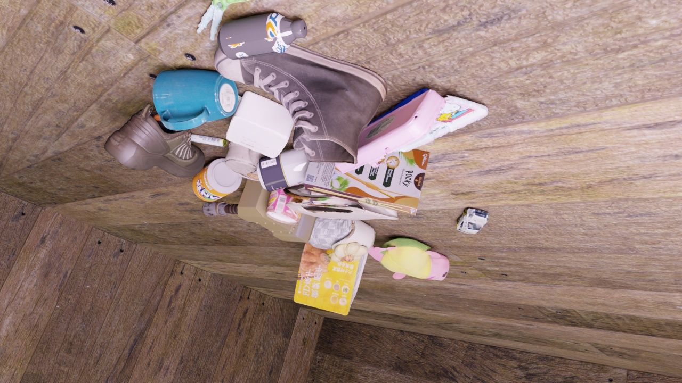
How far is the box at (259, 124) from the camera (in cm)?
81.1
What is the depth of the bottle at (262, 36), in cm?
58.0
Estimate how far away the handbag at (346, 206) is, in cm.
90.9
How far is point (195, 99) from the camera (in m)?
0.688
